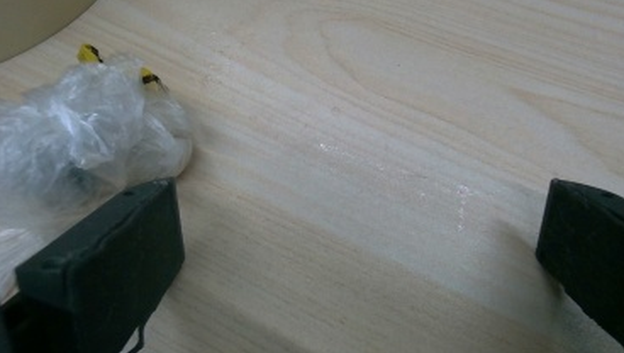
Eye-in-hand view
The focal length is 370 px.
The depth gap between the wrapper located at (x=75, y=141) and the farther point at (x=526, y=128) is 0.029 m.
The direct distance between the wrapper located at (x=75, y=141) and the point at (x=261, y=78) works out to 0.060 m.
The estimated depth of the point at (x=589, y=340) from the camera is 0.087 m.
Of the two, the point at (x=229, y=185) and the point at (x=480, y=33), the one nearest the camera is the point at (x=229, y=185).
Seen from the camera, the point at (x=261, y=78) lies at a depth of 0.124 m.
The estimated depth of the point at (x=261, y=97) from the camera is 0.121 m.
